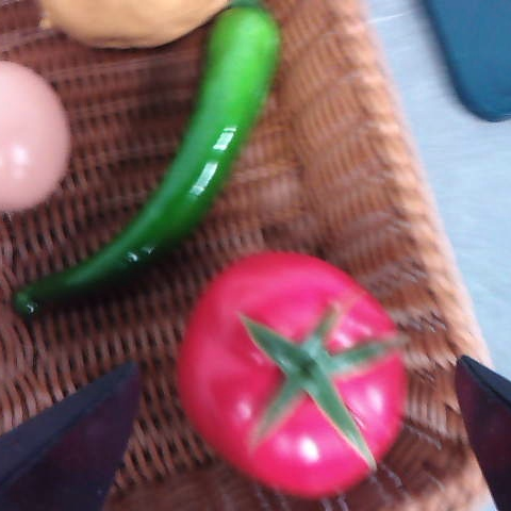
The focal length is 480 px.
Which side would I find the wicker basket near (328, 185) on relative to my fingers, left or right?
right
wrist cam says up or down from the gripper axis for the wicker basket?
up
Work out how much the end effector should move sideways and vertically to point at the green pepper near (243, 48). Give it in cm. A rough figure will do.
3 left, then 8 up
